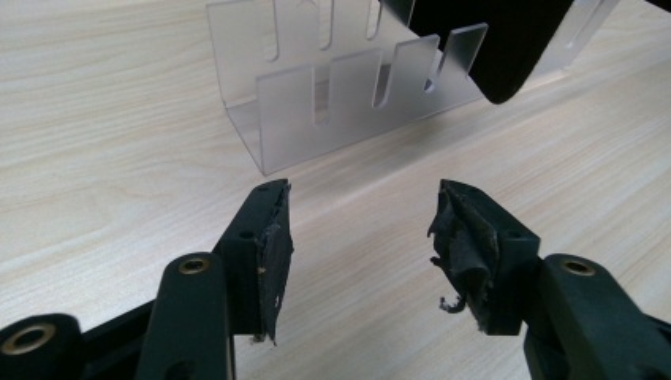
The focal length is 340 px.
If I drew a straight line from the surface at (413,222) to the surface at (600,48), how long would it be?
32.1 centimetres
Quick one: depth of the surface at (538,288)?
7.1 centimetres
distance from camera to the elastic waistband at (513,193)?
I don't see any elastic waistband in this image.
Let me know the depth of the rack at (348,95).
18.2 centimetres
